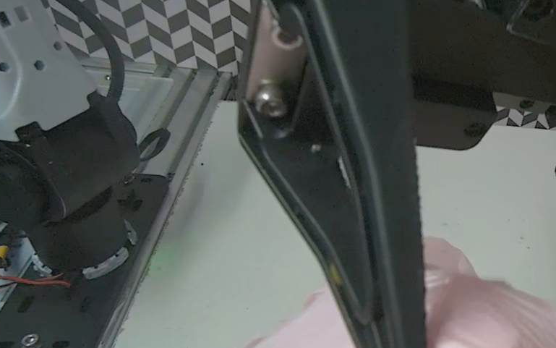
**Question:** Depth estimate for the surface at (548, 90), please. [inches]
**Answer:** Approximately 5.1 inches

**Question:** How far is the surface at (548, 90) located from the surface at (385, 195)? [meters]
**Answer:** Approximately 0.081 meters

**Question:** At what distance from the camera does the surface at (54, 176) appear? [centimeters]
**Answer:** Approximately 43.3 centimeters

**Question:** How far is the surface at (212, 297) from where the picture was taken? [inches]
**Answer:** Approximately 19.5 inches

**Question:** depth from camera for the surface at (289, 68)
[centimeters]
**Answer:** Approximately 11.4 centimeters

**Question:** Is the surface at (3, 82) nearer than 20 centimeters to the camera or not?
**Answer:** No

